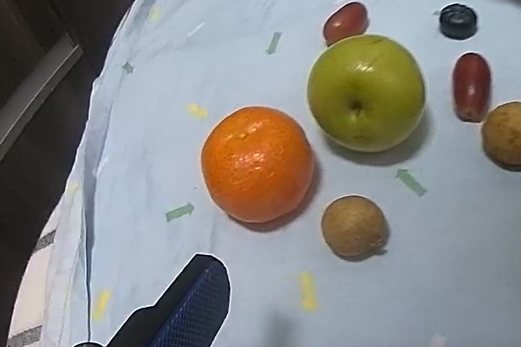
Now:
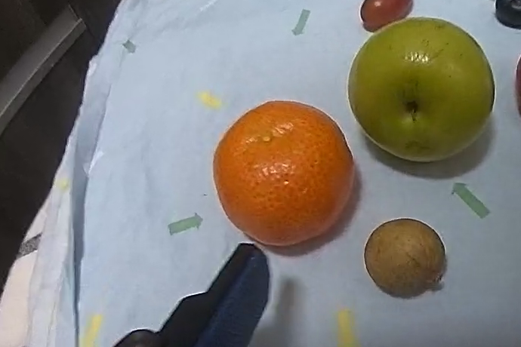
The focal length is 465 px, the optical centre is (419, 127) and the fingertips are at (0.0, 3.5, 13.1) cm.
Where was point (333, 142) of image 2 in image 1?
[294, 137]
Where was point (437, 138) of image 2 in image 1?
[378, 131]
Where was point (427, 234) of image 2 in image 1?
[369, 207]
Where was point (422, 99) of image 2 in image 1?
[363, 99]
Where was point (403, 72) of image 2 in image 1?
[346, 78]
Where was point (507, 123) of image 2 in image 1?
[444, 118]
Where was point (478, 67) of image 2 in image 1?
[408, 72]
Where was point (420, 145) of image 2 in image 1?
[365, 137]
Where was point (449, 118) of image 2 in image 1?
[386, 114]
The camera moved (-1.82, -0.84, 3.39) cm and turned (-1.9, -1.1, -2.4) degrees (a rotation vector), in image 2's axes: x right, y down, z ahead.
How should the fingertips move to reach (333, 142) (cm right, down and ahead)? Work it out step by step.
In image 1: (294, 137)
Lens distortion: too large to triangulate
Estimated depth ≈ 13.8 cm
Right of the camera = (x - centre x) × depth / focal length = (333 - 419) × 13.8 / 465 = -2.6 cm
Down from the camera = (y - centre y) × depth / focal length = (142 - 127) × 13.8 / 465 = 0.4 cm
From the fingertips = (right, down, depth) - fingertips = (-2.6, 0.4, 13.8) - (0.0, 3.5, 13.1) = (-2.6, -3.1, 0.7) cm
Is that point where the fingertips would close? no
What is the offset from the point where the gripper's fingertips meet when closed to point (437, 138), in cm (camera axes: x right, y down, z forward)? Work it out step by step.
In image 1: (378, 131)
Lens distortion: small
Corrected for the turn = (378, 131) rotated by (1.9, 1.1, 2.4) degrees = (387, 114)
Parallax in x = 387 - 437 = -50 px
Pixels from centre = 387 - 419 = -32 px
Depth = (focal length × move right - pixels from centre × move ahead) / parallax = (465 × (-1.82) - (-32) × 3.39) / (-50) = (-846.3 - (-108.48)) / (-50) = -737.82 / (-50) = 14.8 cm
Right of the camera = (x - centre x) × depth / focal length = (437 - 419) × 14.8 / 465 = 0.6 cm
Down from the camera = (y - centre y) × depth / focal length = (138 - 127) × 14.8 / 465 = 0.4 cm
From the fingertips = (right, down, depth) - fingertips = (0.6, 0.4, 14.8) - (0.0, 3.5, 13.1) = (0.6, -3.1, 1.7) cm
Is that point where the fingertips would close? no
